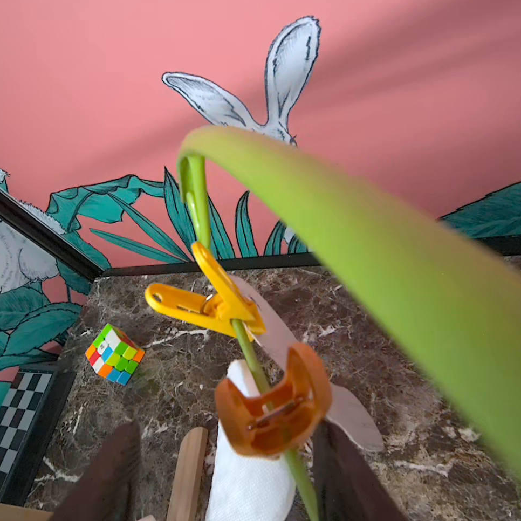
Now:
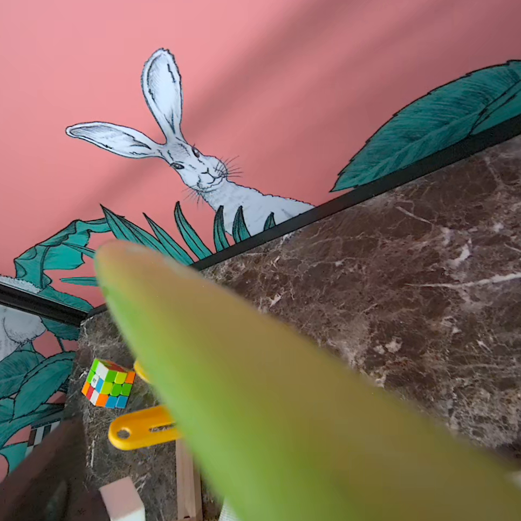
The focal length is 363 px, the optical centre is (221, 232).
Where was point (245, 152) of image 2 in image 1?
[346, 162]
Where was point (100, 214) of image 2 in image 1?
[159, 176]
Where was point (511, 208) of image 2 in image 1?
out of view
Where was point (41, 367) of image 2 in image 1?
[43, 310]
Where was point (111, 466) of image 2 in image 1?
[96, 441]
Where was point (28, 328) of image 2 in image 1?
[41, 266]
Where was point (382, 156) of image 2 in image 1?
[495, 215]
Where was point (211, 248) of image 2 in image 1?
[260, 250]
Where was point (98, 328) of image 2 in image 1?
[113, 291]
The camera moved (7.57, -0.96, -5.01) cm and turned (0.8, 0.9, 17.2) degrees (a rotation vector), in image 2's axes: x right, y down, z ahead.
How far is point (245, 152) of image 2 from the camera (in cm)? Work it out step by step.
Match in image 1: (346, 162)
Lens distortion: small, but non-square pixels can throw off triangulation
Estimated depth ≈ 45.3 cm
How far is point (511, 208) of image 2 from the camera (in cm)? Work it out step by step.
Match in image 1: out of view, so can't triangulate
Estimated depth ≈ 34.5 cm
